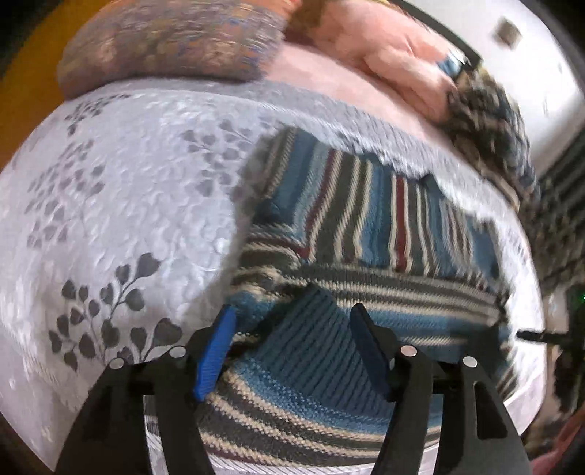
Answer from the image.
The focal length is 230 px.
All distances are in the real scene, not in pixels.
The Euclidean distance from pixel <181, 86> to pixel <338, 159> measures 351 mm.
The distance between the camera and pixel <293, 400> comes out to 147 mm.
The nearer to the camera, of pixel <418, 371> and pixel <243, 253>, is pixel <418, 371>.
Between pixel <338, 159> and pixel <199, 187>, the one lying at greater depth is pixel <338, 159>.
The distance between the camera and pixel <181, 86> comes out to 319 mm.
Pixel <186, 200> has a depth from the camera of 222 mm.
